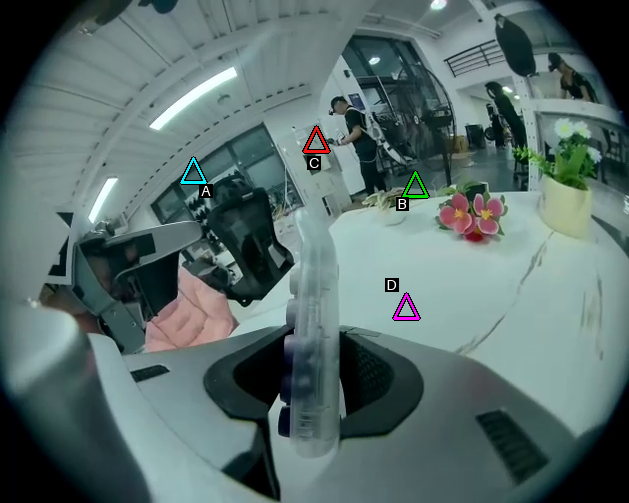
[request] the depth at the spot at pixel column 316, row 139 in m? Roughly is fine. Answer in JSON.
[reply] {"value_m": 2.4}
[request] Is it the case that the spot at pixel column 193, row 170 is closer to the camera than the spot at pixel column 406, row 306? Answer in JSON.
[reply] {"value": false}
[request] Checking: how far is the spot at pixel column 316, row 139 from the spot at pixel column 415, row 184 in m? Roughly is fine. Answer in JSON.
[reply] {"value_m": 1.9}
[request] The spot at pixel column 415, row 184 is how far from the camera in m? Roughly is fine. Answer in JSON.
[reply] {"value_m": 1.9}
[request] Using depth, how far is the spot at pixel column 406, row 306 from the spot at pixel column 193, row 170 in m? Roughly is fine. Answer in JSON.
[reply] {"value_m": 4.4}
